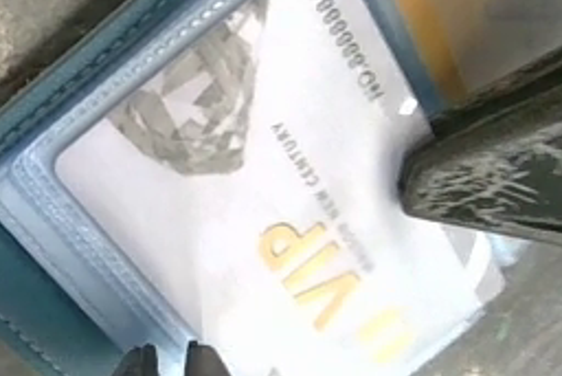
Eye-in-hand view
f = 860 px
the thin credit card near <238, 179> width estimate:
55 mm.
